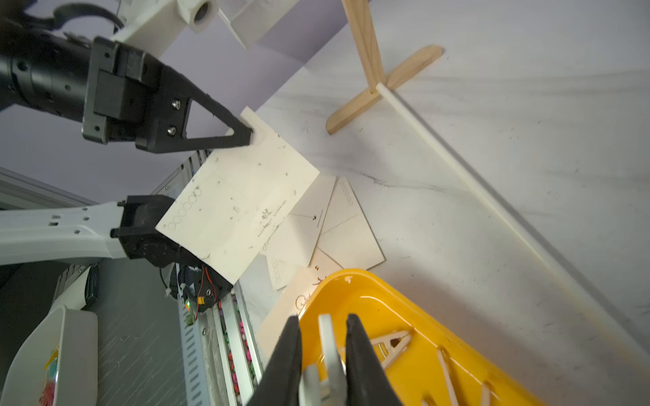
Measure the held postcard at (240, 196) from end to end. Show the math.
Physical size ≈ 14.3 cm
Opposite edges: (195, 255), (284, 140)
Size in pixels = √((284 − 195)² + (255 − 140)²) = 145 px
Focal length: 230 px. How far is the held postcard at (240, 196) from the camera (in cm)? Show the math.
Distance from the camera = focal length × physical size / size in pixels = 230 × 14.3 / 145 = 22.7 cm
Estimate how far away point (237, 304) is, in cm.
37.0
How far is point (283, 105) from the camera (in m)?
0.534
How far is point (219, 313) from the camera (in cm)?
37.2
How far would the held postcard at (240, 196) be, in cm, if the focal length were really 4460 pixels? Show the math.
Distance from the camera = focal length × physical size / size in pixels = 4460 × 14.3 / 145 = 439.8 cm
